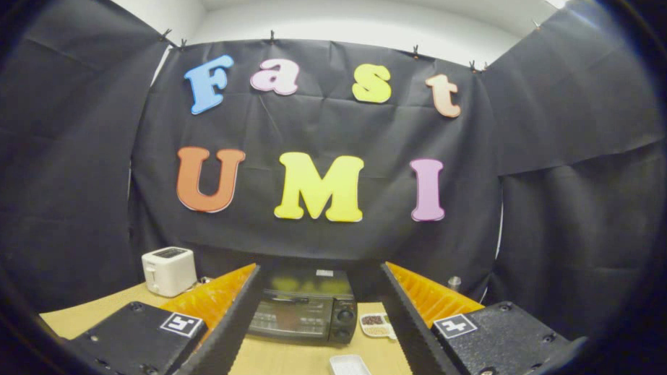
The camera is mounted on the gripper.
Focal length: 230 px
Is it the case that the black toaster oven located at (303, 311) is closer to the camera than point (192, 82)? yes
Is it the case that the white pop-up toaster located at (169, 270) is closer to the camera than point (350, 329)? no
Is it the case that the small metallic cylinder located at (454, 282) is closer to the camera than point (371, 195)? yes
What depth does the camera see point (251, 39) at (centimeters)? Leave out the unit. 97
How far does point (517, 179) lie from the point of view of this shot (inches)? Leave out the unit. 32
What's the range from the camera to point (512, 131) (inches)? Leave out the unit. 33
